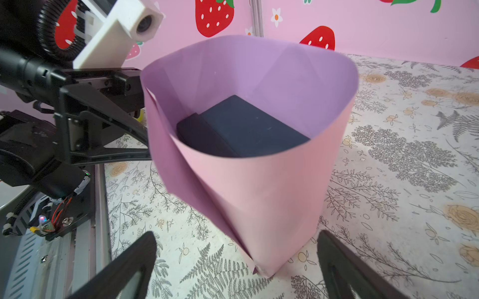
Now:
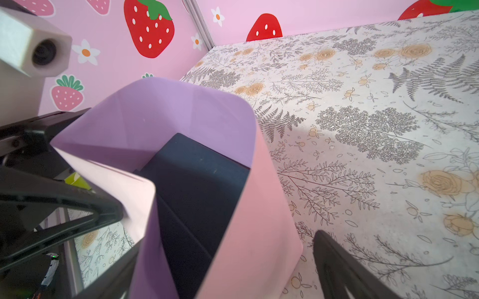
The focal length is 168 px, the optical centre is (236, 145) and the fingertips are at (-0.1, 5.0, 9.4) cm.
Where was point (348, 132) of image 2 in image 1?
[382, 151]
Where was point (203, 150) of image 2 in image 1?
[259, 112]
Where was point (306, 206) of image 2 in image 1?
[326, 200]
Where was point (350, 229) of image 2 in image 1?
[364, 230]
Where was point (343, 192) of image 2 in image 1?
[365, 199]
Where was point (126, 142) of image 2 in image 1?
[195, 87]
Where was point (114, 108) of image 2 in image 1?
[197, 54]
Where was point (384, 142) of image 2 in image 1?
[417, 169]
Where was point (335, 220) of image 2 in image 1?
[352, 219]
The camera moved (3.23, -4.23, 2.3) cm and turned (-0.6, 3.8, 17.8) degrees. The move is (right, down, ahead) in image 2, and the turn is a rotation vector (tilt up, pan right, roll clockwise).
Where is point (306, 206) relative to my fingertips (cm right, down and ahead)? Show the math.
Match in image 1: (326, 200)
Lens distortion: small
Corrected for the turn = (326, 200) rotated by (0.6, -3.8, -17.8) degrees = (324, 169)
Shift in y = 169 − 206 = -37 px
Pixels from centre = 169 − 145 = 24 px
Depth = (focal length × move down − pixels from centre × move ahead) ÷ shift = (168 × (-4.23) − 24 × 2.3) ÷ (-37) = (-710.64 − 55.2) ÷ (-37) = -765.84 ÷ (-37) = 20.7 cm
Right of the camera ≈ 8.5 cm
Down from the camera ≈ 7.1 cm
Offset = (right, down, depth) − fingertips = (8.5, 7.1, 20.7) − (-0.1, 5.0, 9.4) = (8.6, 2.1, 11.3) cm
Between the fingers? no
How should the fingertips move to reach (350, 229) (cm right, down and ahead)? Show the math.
Match in image 1: (364, 230)
Lens distortion: small
Corrected for the turn = (364, 230) rotated by (0.6, -3.8, -17.8) degrees = (365, 185)
Shift in y = 185 − 229 = -44 px
Pixels from centre = 185 − 145 = 40 px
Depth = (focal length × move down − pixels from centre × move ahead) ÷ shift = (168 × (-4.23) − 40 × 2.3) ÷ (-44) = (-710.64 − 92) ÷ (-44) = -802.64 ÷ (-44) = 18.2 cm
Right of the camera ≈ 12.3 cm
Down from the camera ≈ 8.6 cm
Offset = (right, down, depth) − fingertips = (12.3, 8.6, 18.2) − (-0.1, 5.0, 9.4) = (12.4, 3.6, 8.8) cm
Between the fingers? no
